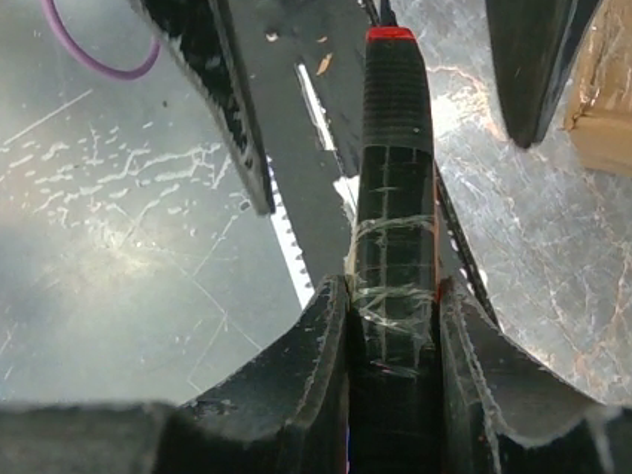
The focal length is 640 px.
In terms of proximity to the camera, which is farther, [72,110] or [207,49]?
[72,110]

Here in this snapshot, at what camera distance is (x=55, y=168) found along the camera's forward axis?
0.588 meters

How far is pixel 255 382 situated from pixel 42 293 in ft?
1.819

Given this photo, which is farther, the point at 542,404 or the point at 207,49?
the point at 207,49

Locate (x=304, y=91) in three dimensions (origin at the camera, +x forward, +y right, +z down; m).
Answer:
(0.489, -0.007, -0.110)

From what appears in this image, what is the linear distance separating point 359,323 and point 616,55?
0.573 ft

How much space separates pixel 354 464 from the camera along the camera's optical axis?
0.358 ft

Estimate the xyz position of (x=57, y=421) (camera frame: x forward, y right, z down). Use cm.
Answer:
(3.7, -1.4, 1.0)

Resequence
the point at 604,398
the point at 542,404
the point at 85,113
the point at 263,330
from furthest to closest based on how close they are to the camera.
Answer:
the point at 85,113
the point at 263,330
the point at 604,398
the point at 542,404

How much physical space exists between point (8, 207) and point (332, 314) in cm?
56.4

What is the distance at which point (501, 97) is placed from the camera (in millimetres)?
167

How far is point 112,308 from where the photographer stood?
0.563 meters

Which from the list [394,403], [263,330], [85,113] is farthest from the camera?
[85,113]

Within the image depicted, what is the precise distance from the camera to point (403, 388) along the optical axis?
0.114 metres

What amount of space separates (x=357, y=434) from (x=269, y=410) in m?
0.040

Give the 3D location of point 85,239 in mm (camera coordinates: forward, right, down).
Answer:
(575, -191, 2)

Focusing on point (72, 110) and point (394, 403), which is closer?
point (394, 403)

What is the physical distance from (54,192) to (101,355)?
0.147 meters

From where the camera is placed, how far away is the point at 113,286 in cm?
56.3

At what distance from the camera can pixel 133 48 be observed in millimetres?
553

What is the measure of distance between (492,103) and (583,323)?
0.163m

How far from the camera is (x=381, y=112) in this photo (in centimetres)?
14.7

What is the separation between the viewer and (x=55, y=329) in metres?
0.587
